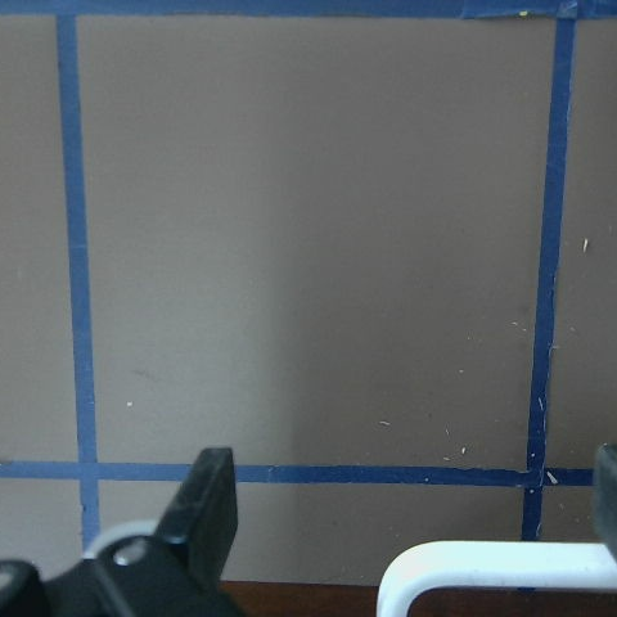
Query: Fingertips to the handle @ (501, 554): how far? [cm] No need to be exact. Leave out the unit.
Result: 4
